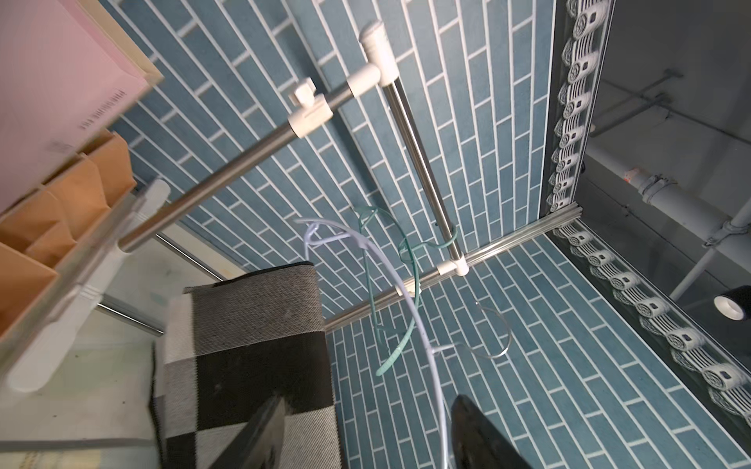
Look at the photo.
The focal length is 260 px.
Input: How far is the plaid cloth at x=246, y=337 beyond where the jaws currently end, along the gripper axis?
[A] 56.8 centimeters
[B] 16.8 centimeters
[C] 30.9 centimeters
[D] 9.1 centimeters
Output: [B] 16.8 centimeters
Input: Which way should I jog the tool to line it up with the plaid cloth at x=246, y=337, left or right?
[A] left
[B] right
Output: [A] left
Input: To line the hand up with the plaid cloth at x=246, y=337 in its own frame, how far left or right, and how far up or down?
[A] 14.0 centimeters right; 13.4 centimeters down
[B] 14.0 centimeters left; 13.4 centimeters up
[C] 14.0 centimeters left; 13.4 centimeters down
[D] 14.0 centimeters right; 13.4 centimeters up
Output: [C] 14.0 centimeters left; 13.4 centimeters down
